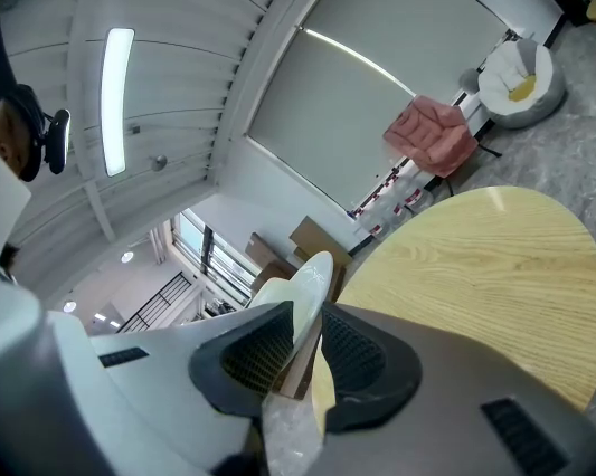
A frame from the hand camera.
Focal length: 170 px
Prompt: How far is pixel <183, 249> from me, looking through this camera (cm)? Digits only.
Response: 645.4

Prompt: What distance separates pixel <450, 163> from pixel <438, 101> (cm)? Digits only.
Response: 89.6

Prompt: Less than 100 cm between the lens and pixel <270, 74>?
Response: Nope.

